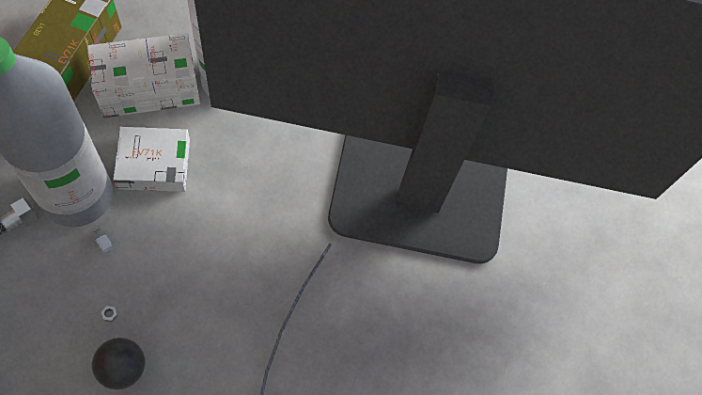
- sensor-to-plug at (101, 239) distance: 94.1 cm
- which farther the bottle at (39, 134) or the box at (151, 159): the box
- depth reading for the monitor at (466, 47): 71.6 cm
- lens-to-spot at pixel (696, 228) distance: 102.8 cm
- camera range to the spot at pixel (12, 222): 92.9 cm
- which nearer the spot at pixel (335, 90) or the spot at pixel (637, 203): the spot at pixel (335, 90)
